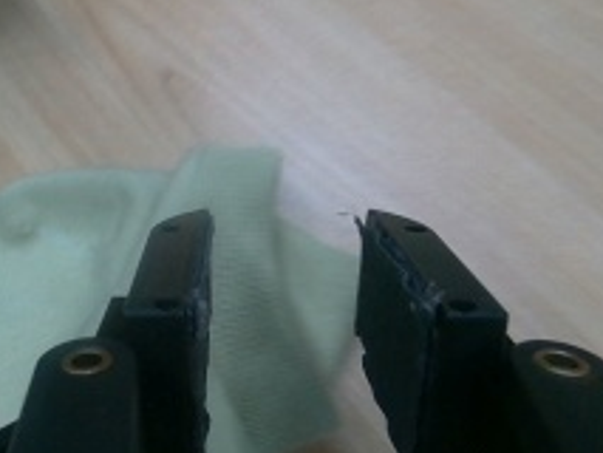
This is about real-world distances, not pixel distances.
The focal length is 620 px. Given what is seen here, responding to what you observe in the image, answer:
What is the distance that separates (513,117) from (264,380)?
0.107 m

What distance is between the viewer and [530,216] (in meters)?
0.161

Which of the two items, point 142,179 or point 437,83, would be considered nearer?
point 142,179

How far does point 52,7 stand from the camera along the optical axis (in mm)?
180

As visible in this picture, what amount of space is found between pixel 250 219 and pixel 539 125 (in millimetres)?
90

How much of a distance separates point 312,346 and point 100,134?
0.275 ft

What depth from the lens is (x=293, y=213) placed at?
15.4cm

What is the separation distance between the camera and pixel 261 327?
0.382ft

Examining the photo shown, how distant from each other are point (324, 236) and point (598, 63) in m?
0.099

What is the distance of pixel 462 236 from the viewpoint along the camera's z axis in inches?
6.14

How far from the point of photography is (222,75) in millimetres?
173

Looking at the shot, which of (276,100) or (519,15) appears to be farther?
(519,15)

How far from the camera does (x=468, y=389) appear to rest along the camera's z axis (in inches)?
2.78

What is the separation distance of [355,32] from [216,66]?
4.2 cm

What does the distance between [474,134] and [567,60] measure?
40mm

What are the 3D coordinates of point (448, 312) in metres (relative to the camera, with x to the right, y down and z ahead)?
(0.016, 0.009, 0.069)

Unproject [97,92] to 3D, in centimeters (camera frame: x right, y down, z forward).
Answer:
(-5.7, -3.8, 16.6)

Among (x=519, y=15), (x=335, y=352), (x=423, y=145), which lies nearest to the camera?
(x=335, y=352)

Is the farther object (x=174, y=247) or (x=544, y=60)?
(x=544, y=60)

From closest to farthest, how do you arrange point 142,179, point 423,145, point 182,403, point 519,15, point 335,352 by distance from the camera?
point 182,403 < point 335,352 < point 142,179 < point 423,145 < point 519,15

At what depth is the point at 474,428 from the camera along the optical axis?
0.071 m

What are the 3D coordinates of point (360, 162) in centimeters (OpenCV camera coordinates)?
(1.5, -1.6, 16.3)

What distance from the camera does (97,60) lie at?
0.171m
